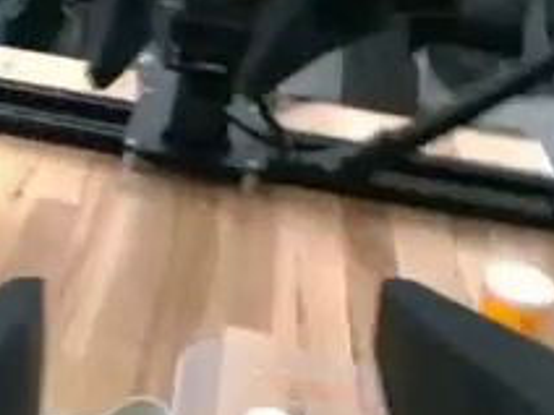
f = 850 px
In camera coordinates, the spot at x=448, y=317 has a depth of 0.096 metres.
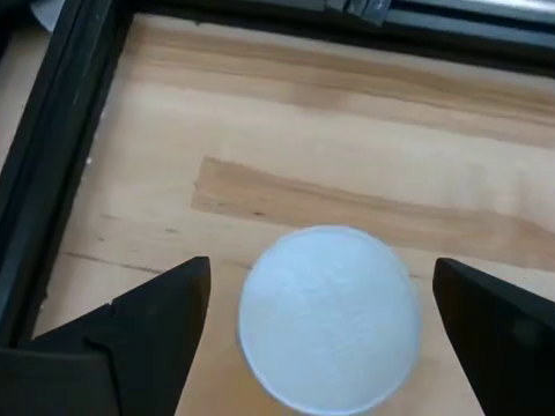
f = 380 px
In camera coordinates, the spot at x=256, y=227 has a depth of 0.169 metres.
